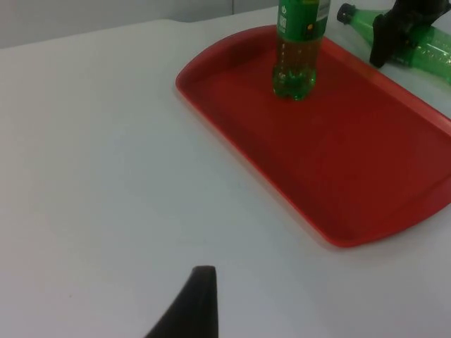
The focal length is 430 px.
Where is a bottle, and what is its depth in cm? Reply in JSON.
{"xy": [303, 17], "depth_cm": 50.5}
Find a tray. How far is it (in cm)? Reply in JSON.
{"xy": [357, 153], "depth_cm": 54.0}
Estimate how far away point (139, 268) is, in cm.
43.4
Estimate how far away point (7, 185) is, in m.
0.502
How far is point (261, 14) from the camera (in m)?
0.761
